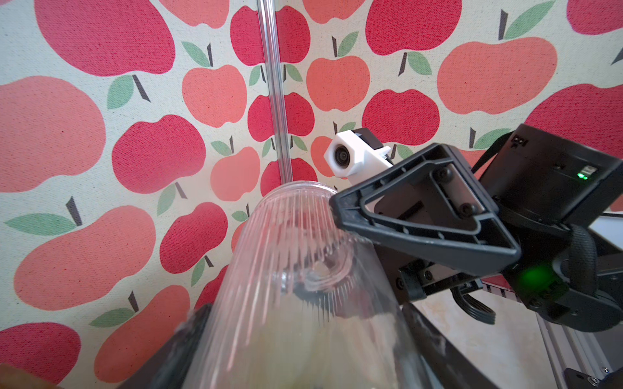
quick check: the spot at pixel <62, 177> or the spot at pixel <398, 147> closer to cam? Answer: the spot at pixel <62, 177>
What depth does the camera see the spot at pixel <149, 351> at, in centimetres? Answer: approximately 47.5 centimeters
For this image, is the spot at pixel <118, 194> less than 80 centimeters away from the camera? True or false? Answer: true
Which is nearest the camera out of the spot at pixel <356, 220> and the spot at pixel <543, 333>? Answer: the spot at pixel <356, 220>
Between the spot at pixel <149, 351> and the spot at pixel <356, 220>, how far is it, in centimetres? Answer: approximately 61.2 centimeters
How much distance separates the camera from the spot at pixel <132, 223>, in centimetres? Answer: approximately 42.1 centimeters
